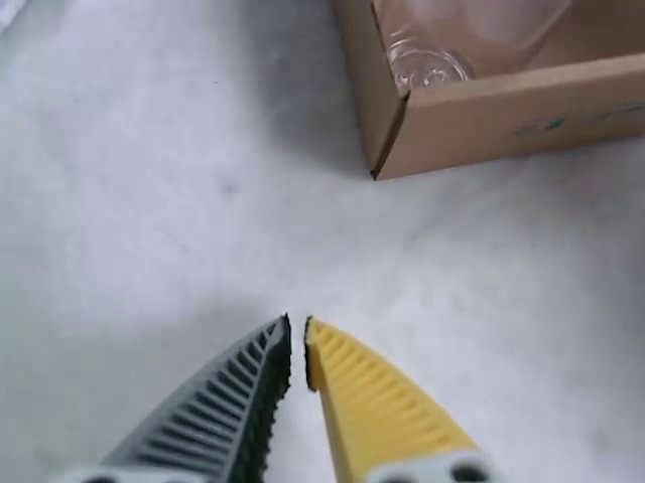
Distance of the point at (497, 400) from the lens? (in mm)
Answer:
~146 mm
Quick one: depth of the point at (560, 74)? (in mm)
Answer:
~105 mm
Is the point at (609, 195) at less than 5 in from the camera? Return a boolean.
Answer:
false
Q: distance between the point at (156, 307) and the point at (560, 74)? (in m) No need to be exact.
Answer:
~0.13 m
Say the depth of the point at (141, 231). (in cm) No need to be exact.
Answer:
~15 cm
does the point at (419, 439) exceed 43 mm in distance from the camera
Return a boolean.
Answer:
true
